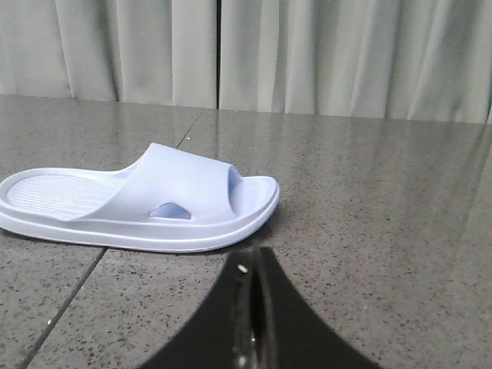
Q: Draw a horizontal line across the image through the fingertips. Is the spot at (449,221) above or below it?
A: above
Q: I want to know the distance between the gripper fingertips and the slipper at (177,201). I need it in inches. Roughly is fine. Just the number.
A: 7
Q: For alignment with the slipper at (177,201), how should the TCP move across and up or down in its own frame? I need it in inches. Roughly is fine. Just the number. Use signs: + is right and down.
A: (-2, 2)
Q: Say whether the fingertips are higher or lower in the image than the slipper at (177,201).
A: lower
